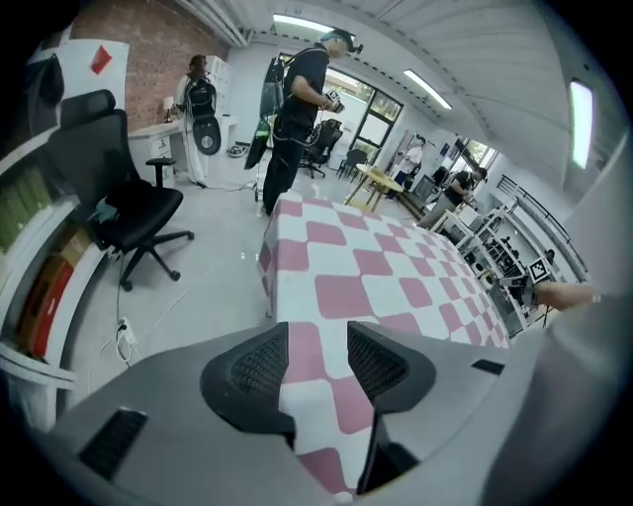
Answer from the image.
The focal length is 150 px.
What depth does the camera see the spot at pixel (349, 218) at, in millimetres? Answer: 415 millimetres or so.
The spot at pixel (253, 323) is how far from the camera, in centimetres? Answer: Approximately 92.7 centimetres.
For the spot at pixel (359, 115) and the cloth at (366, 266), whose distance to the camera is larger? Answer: The spot at pixel (359, 115) is deeper.
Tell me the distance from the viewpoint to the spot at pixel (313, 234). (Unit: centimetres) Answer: I'd estimate 31.7 centimetres.
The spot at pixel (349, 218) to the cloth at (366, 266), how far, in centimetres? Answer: They're about 16.7 centimetres apart.
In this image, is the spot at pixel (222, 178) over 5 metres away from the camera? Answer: No
